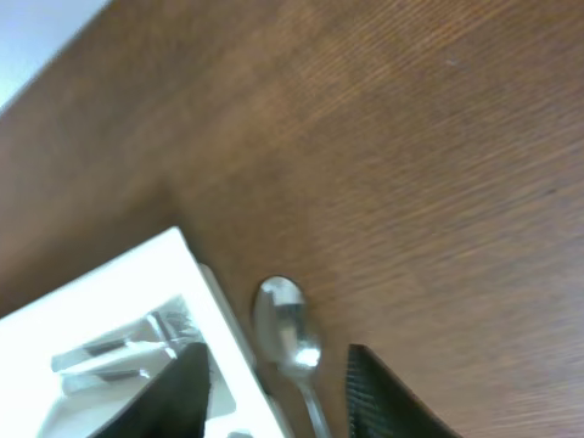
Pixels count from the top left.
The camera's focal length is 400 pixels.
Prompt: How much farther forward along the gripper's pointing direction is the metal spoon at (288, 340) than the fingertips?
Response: 13.6 centimeters

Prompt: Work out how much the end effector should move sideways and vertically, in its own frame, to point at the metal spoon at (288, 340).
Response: right by 1.0 centimeters / down by 11.4 centimeters

